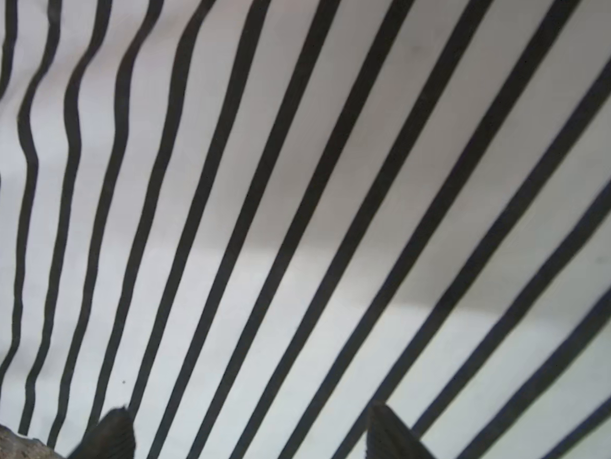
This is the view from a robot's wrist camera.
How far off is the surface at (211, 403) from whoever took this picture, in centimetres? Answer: ~16 centimetres
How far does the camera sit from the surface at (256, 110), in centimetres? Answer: ~12 centimetres
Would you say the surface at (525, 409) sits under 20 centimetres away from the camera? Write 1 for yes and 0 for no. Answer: 1
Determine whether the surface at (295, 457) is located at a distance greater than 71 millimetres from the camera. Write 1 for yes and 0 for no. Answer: 1
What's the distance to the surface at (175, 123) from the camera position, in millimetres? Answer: ~120 millimetres
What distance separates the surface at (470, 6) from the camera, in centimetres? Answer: ~10 centimetres
